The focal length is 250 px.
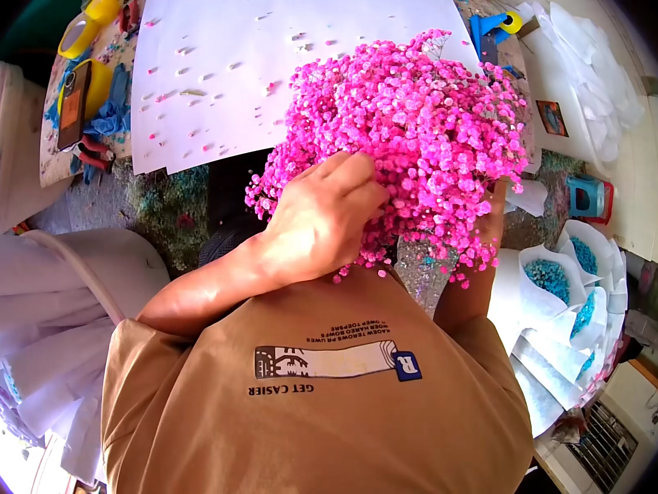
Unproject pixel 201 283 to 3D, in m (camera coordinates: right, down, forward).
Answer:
(-0.134, 0.038, 0.241)

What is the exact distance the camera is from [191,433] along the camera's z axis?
0.407ft

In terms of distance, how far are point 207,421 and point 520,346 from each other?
1.337 meters

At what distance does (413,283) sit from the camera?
1242mm

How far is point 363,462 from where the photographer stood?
4.61 inches

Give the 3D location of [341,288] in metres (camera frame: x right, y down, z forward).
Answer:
(0.013, 0.045, 0.273)

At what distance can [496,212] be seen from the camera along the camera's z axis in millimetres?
283

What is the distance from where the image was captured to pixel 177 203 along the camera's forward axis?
2.819 feet

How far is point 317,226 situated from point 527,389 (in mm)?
1356

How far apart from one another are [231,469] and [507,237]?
1694mm

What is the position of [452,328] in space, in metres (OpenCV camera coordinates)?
(0.205, 0.133, 0.369)

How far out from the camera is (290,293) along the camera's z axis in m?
0.259

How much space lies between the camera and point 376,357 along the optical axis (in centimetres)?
19.3

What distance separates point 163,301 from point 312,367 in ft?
0.640

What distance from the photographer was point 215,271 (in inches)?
9.41

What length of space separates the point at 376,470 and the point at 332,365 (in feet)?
0.306

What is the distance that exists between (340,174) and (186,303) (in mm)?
209

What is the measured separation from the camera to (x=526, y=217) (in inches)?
53.45
